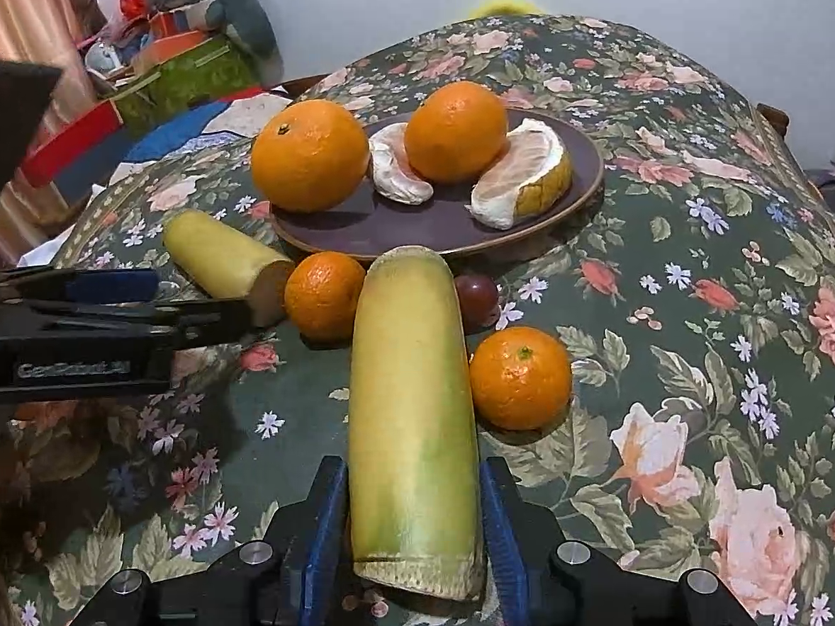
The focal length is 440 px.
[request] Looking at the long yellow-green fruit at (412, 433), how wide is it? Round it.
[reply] Approximately 3 cm
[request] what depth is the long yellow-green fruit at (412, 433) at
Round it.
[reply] Approximately 11 cm
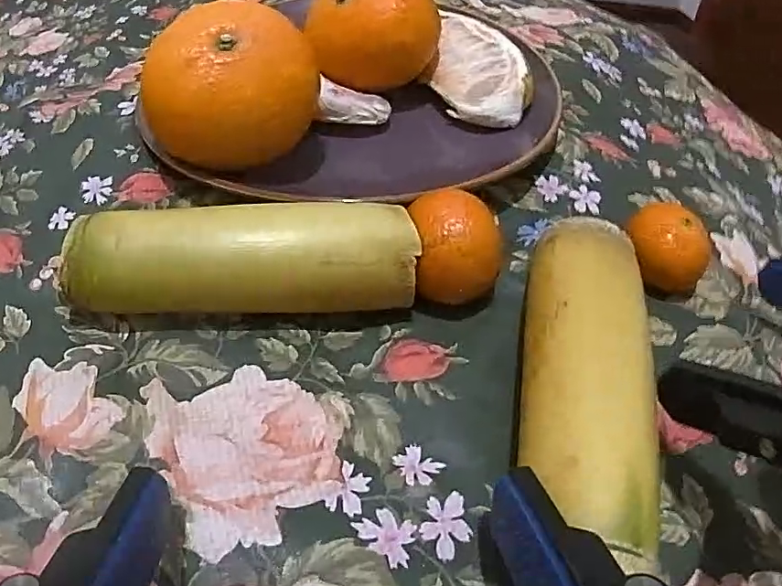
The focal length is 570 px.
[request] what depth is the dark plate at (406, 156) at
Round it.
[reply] Approximately 22 cm
